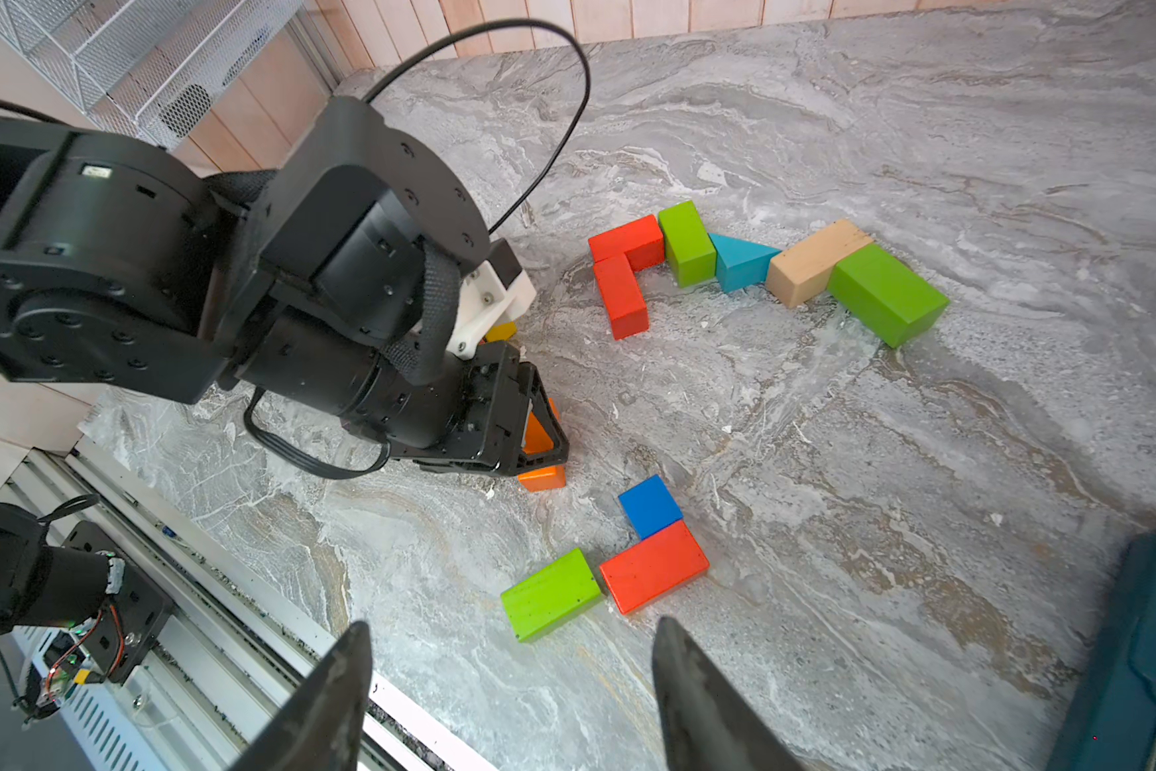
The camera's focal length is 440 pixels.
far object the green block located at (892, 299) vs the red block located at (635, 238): The red block.
